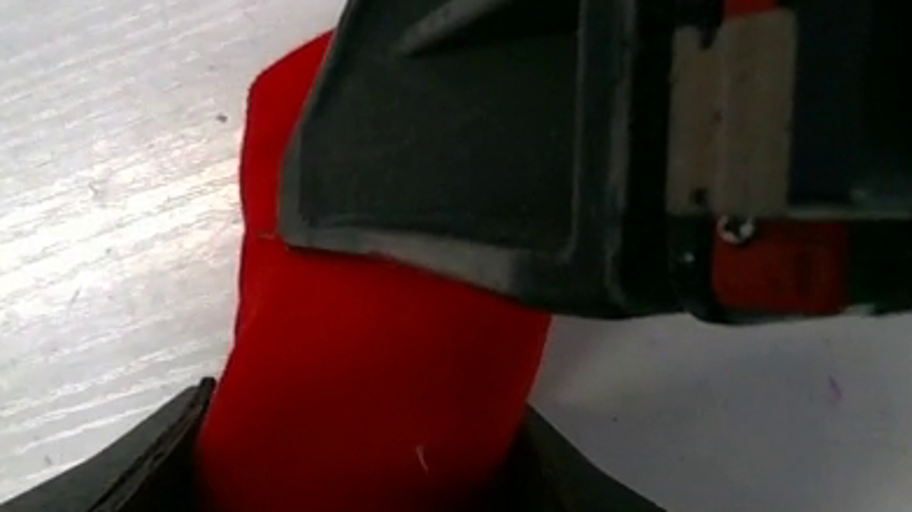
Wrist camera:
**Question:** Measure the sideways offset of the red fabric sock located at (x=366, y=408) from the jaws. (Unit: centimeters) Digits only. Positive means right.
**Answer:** 0.3

